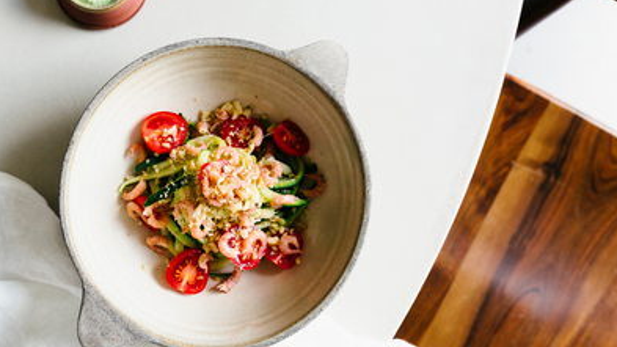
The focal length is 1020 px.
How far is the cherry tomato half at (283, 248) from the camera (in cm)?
69.7
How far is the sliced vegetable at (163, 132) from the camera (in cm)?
69.3
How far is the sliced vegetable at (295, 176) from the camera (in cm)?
69.9
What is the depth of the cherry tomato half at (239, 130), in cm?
70.0
